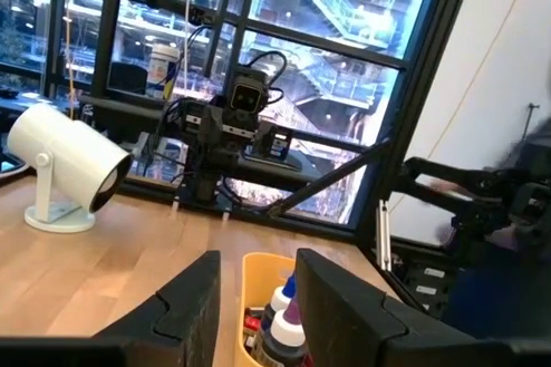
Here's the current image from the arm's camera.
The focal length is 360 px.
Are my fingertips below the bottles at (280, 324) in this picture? No.
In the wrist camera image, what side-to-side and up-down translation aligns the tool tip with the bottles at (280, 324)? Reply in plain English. 1.1 inches to the right and 4.8 inches down to line up with the bottles at (280, 324).
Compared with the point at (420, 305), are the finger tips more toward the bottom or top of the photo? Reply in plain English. The finger tips are closer to the top edge than the point at (420, 305).
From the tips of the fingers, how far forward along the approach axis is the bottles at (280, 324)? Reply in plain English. 5.0 inches from the fingertips.
